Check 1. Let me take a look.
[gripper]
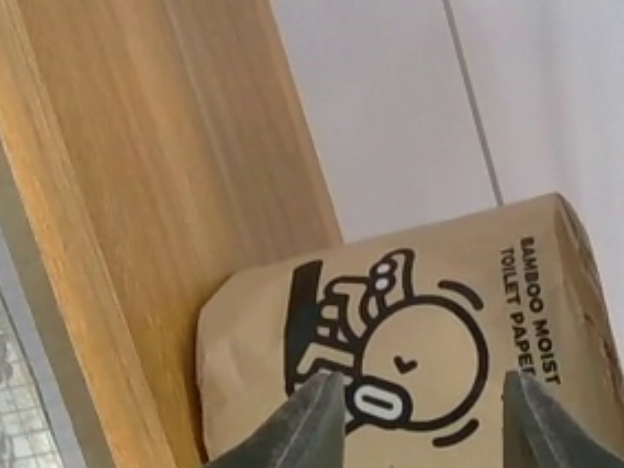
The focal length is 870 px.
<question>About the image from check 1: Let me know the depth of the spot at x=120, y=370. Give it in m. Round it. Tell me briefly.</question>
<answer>Depth: 0.22 m.</answer>
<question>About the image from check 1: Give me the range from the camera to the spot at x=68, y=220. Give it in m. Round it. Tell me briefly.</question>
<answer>Approximately 0.22 m.</answer>
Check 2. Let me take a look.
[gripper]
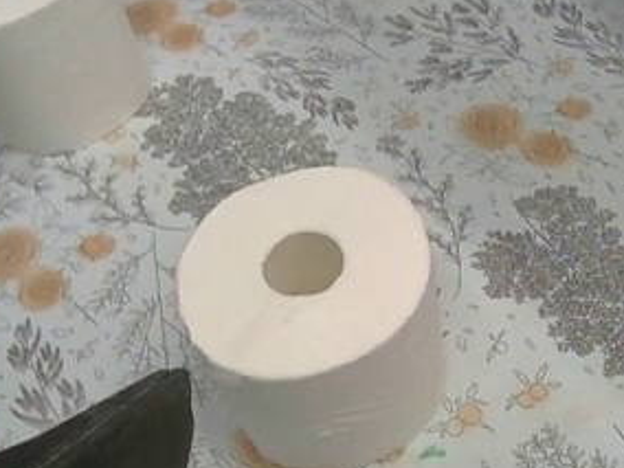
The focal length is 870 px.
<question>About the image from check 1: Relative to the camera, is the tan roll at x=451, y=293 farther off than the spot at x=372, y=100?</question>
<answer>no</answer>
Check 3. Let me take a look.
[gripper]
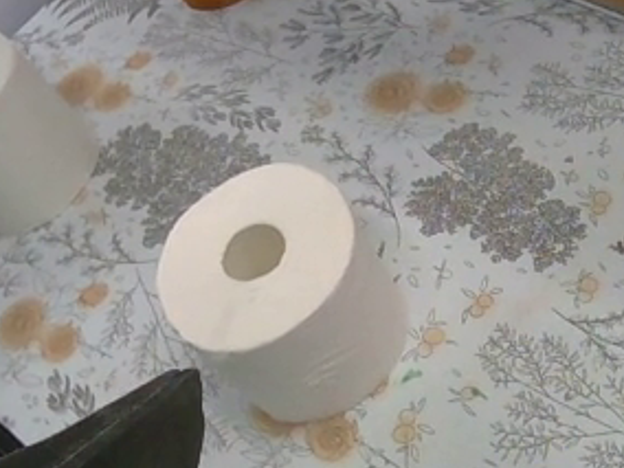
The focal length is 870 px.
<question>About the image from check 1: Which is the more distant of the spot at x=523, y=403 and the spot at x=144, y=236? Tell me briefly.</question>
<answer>The spot at x=144, y=236.</answer>
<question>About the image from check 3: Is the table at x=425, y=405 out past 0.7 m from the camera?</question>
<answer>no</answer>
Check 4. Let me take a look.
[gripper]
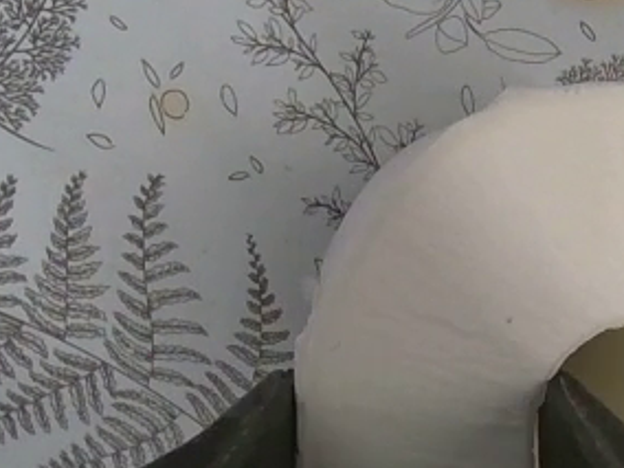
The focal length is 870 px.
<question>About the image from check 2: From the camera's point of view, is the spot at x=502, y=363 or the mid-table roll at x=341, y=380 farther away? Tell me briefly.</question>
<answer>The spot at x=502, y=363 is the more distant one.</answer>
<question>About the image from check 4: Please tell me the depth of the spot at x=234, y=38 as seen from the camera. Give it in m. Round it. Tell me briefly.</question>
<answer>I'd say 0.23 m.</answer>
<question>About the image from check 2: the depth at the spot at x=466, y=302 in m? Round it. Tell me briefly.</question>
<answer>0.46 m.</answer>
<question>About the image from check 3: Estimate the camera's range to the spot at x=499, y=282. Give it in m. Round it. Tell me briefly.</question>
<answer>The depth is 0.50 m.</answer>
